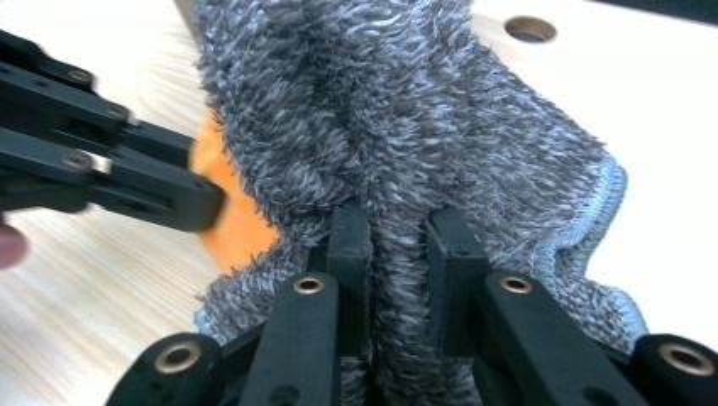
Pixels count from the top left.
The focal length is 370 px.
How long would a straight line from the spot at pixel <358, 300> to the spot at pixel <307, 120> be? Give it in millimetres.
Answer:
47
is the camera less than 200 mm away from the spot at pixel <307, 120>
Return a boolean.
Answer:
True
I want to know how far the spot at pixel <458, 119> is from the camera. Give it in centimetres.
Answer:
9.0
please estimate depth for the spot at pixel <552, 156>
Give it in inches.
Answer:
4.2
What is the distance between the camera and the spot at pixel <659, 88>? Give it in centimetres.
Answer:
30.5
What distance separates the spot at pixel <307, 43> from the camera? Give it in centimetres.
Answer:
9.0
